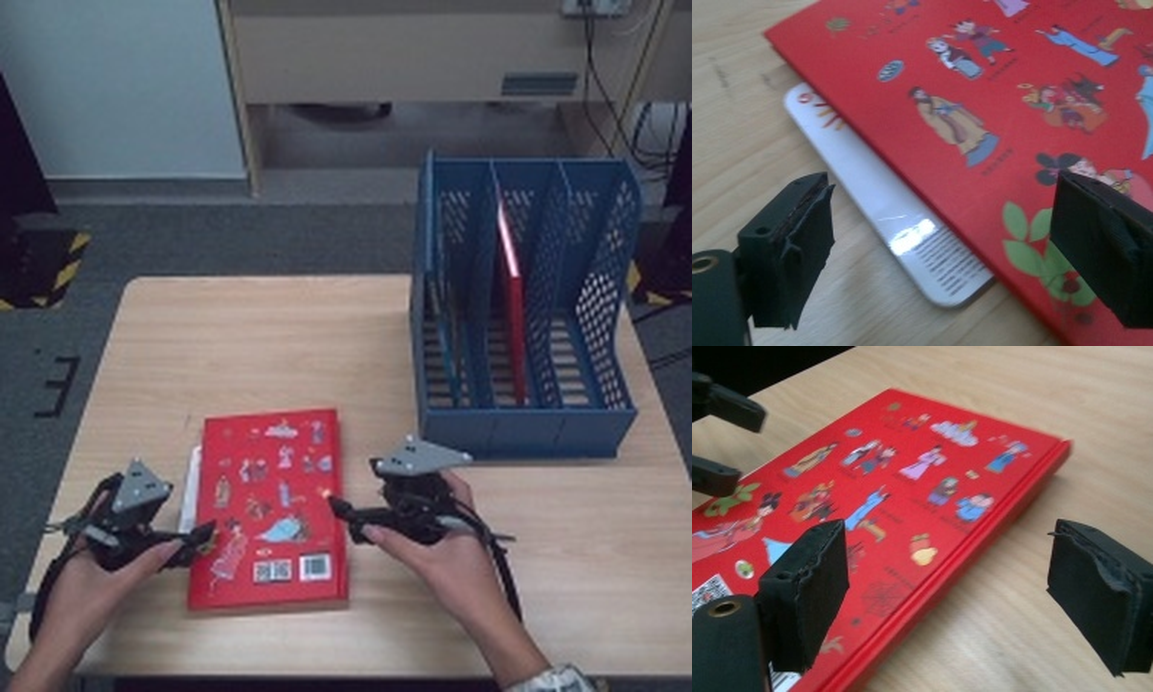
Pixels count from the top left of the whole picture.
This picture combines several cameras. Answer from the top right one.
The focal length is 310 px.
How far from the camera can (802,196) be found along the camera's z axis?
77mm

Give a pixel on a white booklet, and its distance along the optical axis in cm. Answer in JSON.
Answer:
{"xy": [891, 217], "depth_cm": 12.5}

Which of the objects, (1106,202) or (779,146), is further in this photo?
(779,146)

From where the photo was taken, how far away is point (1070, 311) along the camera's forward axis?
0.317 ft

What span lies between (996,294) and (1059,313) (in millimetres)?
26

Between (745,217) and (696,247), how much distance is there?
0.90 inches

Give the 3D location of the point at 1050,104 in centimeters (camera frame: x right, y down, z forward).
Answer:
(5.5, -2.9, 13.7)

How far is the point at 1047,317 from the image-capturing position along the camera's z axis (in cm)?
10.1

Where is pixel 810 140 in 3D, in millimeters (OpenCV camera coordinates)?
(-52, -15, 144)

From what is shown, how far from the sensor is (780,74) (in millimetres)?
176

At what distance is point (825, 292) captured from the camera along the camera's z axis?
0.122m

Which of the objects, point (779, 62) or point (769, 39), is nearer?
point (769, 39)

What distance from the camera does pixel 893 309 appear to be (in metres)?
0.119

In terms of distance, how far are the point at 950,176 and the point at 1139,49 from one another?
11.3cm

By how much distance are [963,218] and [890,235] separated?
0.030 meters

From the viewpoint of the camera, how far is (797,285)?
0.226 feet

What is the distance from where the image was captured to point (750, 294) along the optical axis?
0.063m

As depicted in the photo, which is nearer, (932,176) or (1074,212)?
(1074,212)
